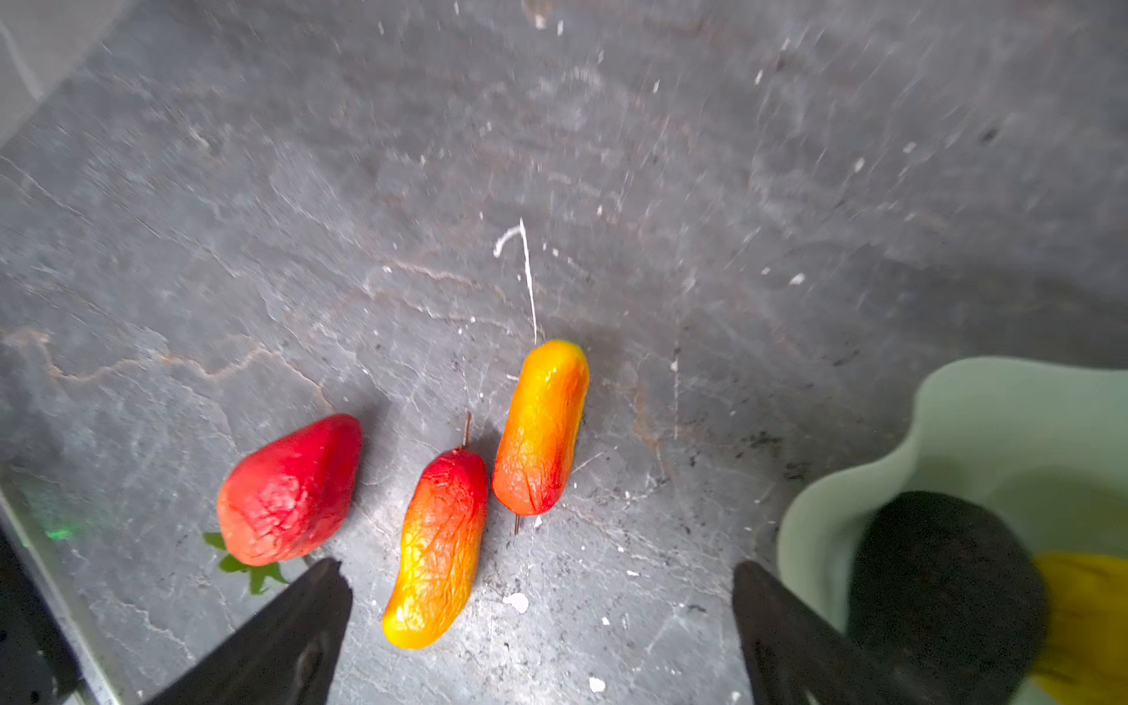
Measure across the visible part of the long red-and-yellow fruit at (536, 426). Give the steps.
True size ≈ 3.3 cm
Edge pixels: (507, 419), (576, 436)
Size in pixels = √((576 - 507)² + (436 - 419)²) = 71 px
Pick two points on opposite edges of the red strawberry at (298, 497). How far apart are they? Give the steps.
True size ≈ 5.5 cm
Edge pixels: (273, 442), (320, 544)
Size in pixels = √((320 - 273)² + (544 - 442)²) = 112 px
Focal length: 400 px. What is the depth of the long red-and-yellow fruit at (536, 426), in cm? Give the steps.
Depth = focal length × true size / size in pixels = 400 × 3.3 / 71 = 18.6 cm
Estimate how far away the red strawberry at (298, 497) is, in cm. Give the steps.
Depth = focal length × true size / size in pixels = 400 × 5.5 / 112 = 19.6 cm
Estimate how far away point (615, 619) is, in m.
0.198
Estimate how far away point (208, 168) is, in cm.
26.7
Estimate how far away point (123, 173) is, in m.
0.276
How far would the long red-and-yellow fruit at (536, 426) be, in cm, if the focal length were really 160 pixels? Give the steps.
Depth = focal length × true size / size in pixels = 160 × 3.3 / 71 = 7.4 cm
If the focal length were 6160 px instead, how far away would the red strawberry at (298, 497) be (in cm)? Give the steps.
Depth = focal length × true size / size in pixels = 6160 × 5.5 / 112 = 302.5 cm
